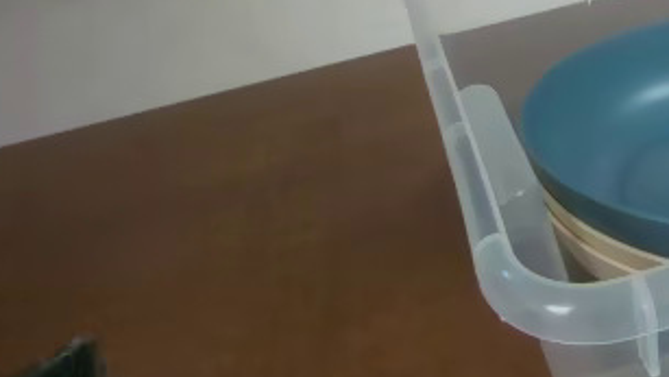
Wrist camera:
distance camera the spot at x=497, y=149
A rough figure will do. Answer in a sentence.
In this image, the depth of the spot at x=497, y=149 is roughly 248 mm.
What's the z-distance of the spot at x=384, y=81 from the camera? A rough figure will do. Answer in a sentence.
The spot at x=384, y=81 appears at a camera distance of 568 mm.
How far is the spot at x=497, y=149 away from the spot at x=384, y=81? A rough figure will do. Answer in a sentence.
The Euclidean distance from the spot at x=497, y=149 to the spot at x=384, y=81 measures 328 mm.
In this photo, does the spot at x=160, y=223 lie less than 800 mm from the point the shot was taken from?
Yes
Distance of the spot at x=162, y=79 from the lens? A rough figure will do. Answer in a sentence.
Judging by eye, the spot at x=162, y=79 is 654 mm from the camera.
For my depth test, please say which of the spot at x=641, y=177 and the spot at x=18, y=201 is the farther object. Answer in a sentence.
Of the spot at x=641, y=177 and the spot at x=18, y=201, the more distant from the viewpoint is the spot at x=18, y=201.
The spot at x=506, y=171 — depth? A rough figure will do. Answer in a sentence.
The distance between the camera and the spot at x=506, y=171 comes out to 243 mm.
Judging from the image, how far is the spot at x=641, y=177 from the spot at x=162, y=79? A rough figure will do. Answer in a sentence.
The spot at x=641, y=177 and the spot at x=162, y=79 are 451 mm apart.
